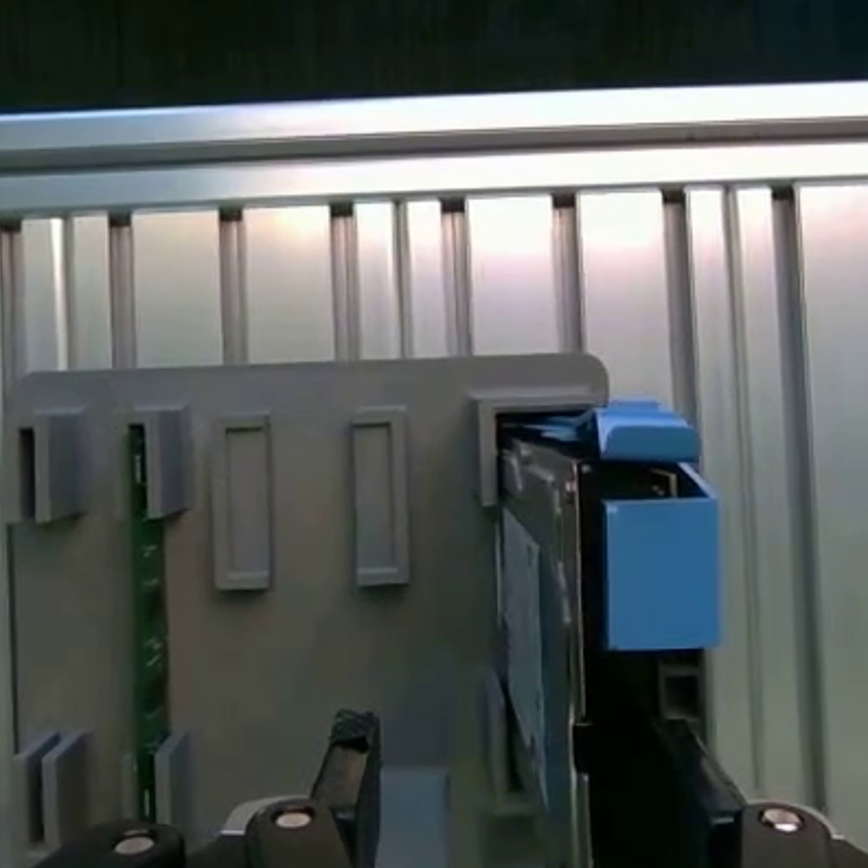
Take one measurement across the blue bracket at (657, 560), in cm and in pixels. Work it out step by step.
True size: about 4.3 cm
Endpoints: (609, 405), (684, 648)
Apparent size = sqrt((684 - 609)^2 + (648 - 405)^2) = 254 px
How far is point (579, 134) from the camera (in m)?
0.31
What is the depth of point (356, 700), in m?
0.29
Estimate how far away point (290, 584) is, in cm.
29.5
